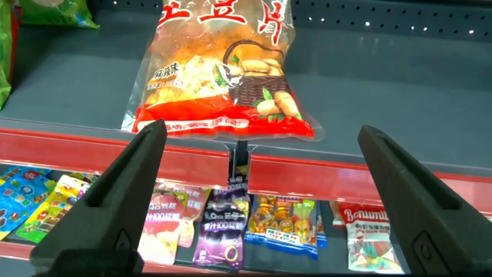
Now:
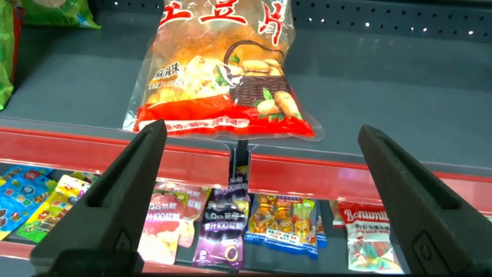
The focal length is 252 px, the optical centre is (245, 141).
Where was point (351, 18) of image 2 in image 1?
[351, 17]
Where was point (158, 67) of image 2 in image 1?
[157, 67]
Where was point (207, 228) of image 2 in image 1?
[206, 228]
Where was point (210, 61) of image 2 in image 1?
[209, 61]
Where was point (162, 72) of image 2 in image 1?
[161, 72]
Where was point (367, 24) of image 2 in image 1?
[367, 23]
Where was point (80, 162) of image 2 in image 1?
[78, 163]
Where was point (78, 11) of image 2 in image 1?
[76, 11]
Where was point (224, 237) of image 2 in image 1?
[224, 237]
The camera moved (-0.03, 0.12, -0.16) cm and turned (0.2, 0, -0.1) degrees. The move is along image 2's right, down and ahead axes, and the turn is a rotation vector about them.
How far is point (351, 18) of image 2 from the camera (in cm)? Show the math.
Same point in image 1: (351, 17)
Lens distortion: small
Corrected for the turn = (351, 17) rotated by (-0.2, 0, 0.1) degrees = (351, 18)
Shift in x = 351 − 351 = 0 px, too small to triangulate
Depth by eye ≈ 43.2 cm
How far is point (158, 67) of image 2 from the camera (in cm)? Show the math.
Same point in image 1: (157, 67)
Lens distortion: small
Corrected for the turn = (157, 67) rotated by (-0.2, 0, 0.1) degrees = (157, 68)
Shift in x = 157 − 158 = -1 px, too small to triangulate
Depth by eye ≈ 26.7 cm
